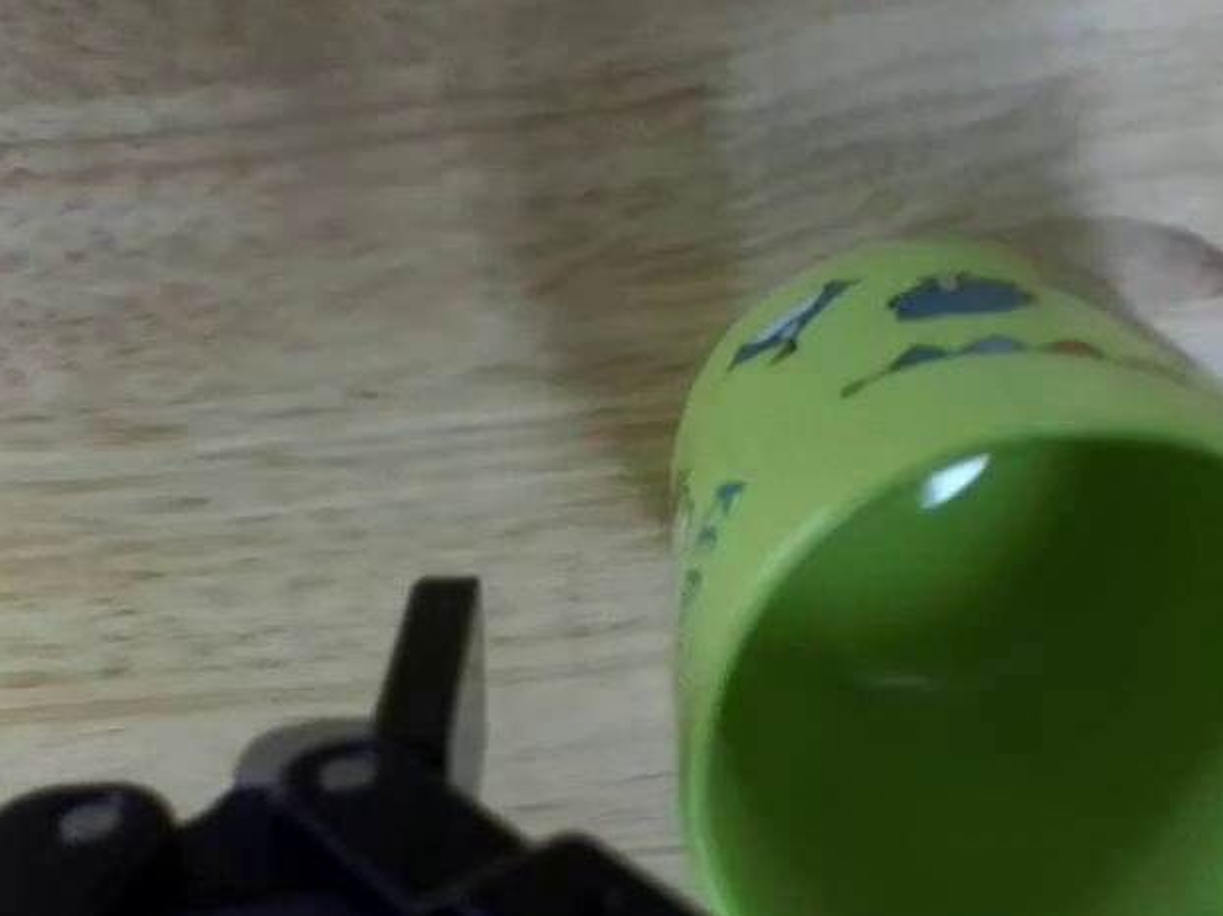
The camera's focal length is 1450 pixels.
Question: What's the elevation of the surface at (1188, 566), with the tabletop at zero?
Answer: 30 millimetres

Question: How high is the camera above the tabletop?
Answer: 232 millimetres

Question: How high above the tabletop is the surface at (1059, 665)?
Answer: 16 millimetres

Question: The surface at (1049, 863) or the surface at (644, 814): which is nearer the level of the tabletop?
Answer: the surface at (644, 814)

